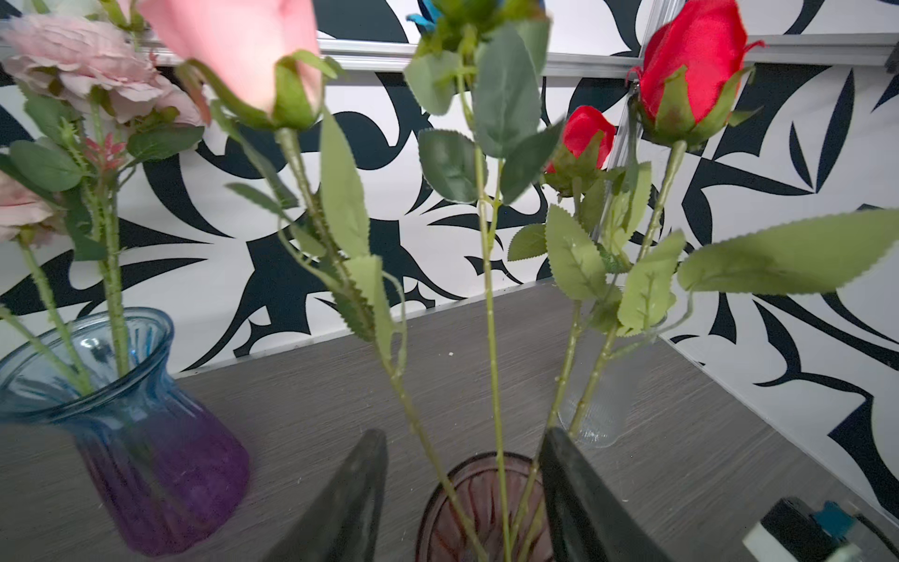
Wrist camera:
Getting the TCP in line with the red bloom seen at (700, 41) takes 11.4 cm to the right and 11.2 cm up.
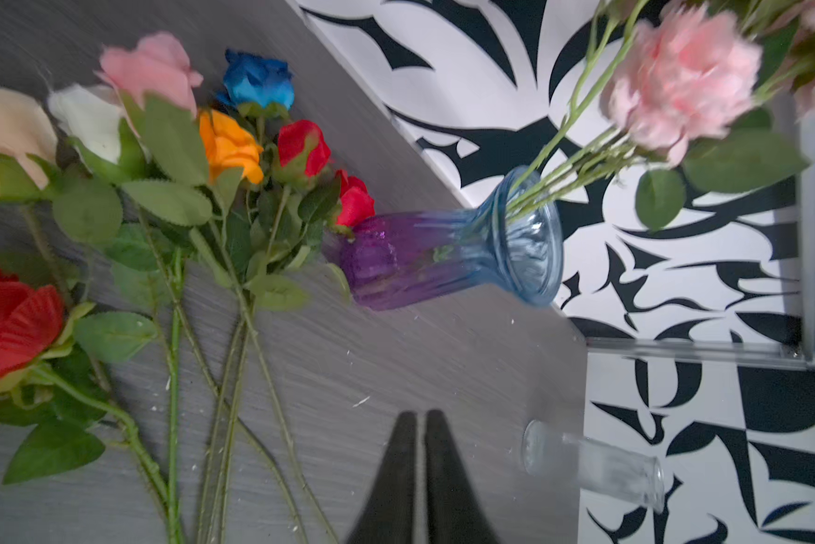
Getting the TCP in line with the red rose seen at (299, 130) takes 10.4 cm to the left and 5.4 cm up.
